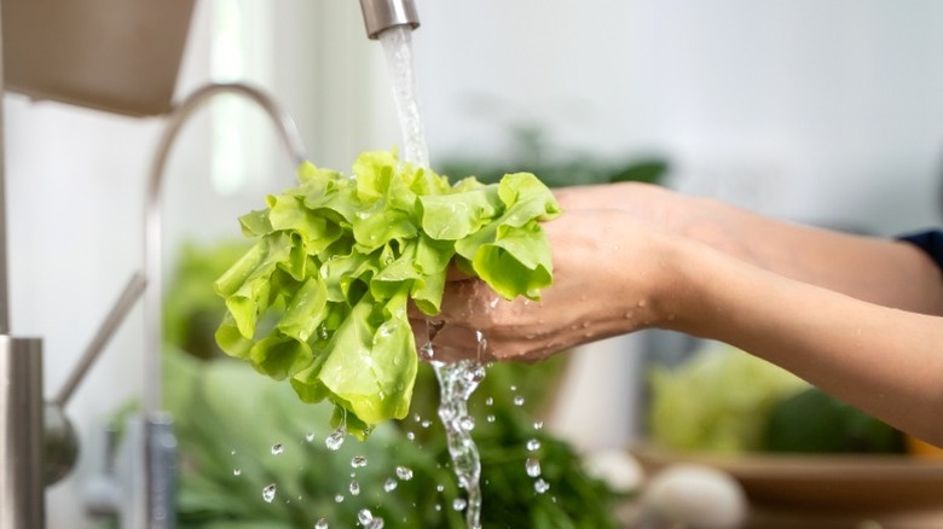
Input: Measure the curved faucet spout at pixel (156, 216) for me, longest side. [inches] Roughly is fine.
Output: approximately 11 in
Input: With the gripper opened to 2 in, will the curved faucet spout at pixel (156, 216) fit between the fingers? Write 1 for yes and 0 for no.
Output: 0
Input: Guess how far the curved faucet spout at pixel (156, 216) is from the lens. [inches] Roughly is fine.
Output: approximately 63 in
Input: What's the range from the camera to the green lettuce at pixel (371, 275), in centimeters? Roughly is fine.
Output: approximately 105 cm
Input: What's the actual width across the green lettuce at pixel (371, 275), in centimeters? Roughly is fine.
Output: approximately 19 cm
